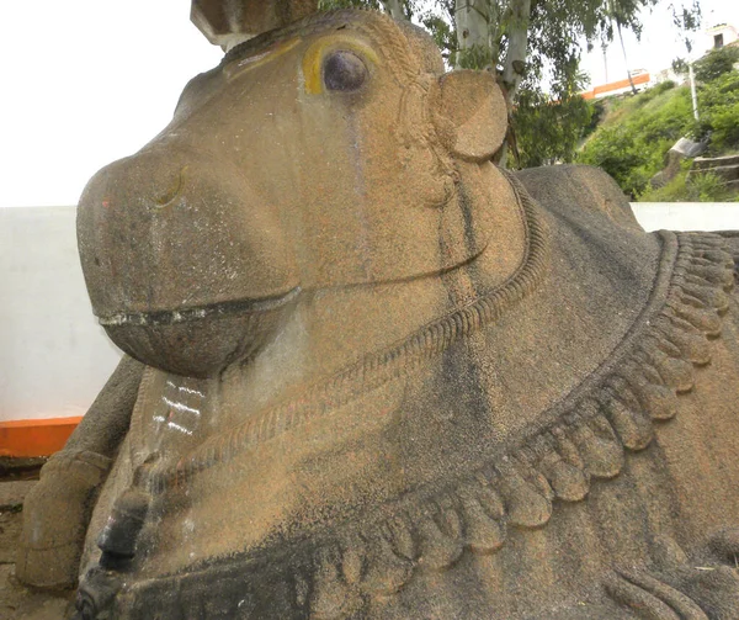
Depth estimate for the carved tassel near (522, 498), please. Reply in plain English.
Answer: Roughly 3.06 m.
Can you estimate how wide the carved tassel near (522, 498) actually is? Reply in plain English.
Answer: Something like 0.11 m.
